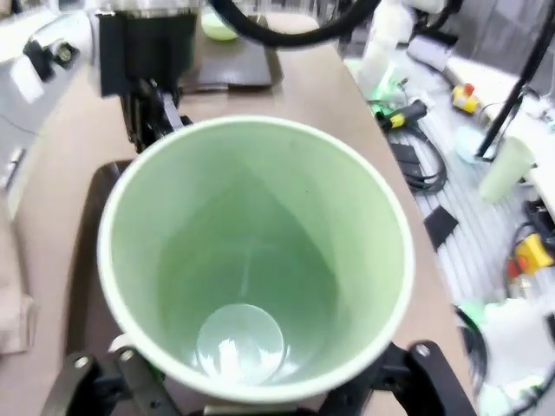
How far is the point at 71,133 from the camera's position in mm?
461

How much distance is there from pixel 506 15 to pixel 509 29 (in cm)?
19.1

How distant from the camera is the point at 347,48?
8.850 feet

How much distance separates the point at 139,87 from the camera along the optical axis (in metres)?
0.218

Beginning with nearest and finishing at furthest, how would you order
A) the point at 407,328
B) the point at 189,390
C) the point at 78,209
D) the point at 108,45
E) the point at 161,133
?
the point at 108,45 → the point at 161,133 → the point at 189,390 → the point at 407,328 → the point at 78,209

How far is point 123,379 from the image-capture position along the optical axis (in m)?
0.083

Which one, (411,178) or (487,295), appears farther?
(411,178)

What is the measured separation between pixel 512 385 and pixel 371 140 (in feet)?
1.584

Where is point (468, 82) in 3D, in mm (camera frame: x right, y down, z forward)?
(636, -424, 811)

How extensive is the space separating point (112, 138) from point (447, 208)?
67.3 centimetres

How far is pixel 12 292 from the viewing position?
29.8 centimetres

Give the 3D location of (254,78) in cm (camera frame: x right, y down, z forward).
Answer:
(-3.2, -26.3, 56.9)

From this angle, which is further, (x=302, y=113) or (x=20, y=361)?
(x=302, y=113)

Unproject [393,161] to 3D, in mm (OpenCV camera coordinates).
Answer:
(194, -84, 471)

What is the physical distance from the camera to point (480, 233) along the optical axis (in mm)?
581

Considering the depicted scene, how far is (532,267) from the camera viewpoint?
0.474 meters

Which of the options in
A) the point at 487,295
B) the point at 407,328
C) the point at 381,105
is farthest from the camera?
the point at 381,105

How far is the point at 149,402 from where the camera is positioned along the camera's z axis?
74mm

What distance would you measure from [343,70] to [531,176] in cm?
59.3

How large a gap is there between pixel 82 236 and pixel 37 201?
0.140 meters

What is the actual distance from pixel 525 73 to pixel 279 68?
1.630ft

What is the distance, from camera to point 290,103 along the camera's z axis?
53.5 cm

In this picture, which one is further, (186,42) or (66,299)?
(66,299)
